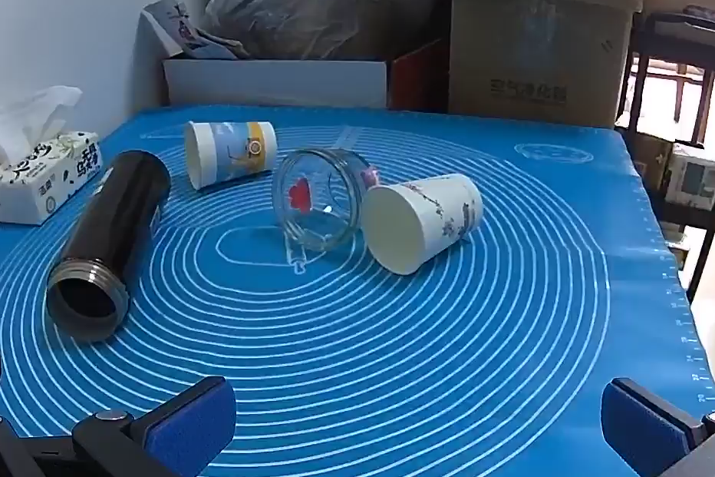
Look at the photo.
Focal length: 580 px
How far do you reckon the tissue box @ <27, 190> is from the white paper cup @ <410, 221>?
approx. 39.6 centimetres
Can the hand, opened 9 centimetres, get around the white paper cup @ <410, 221>?
yep
Guess the length of the white paper cup @ <410, 221>.
approx. 9.5 centimetres
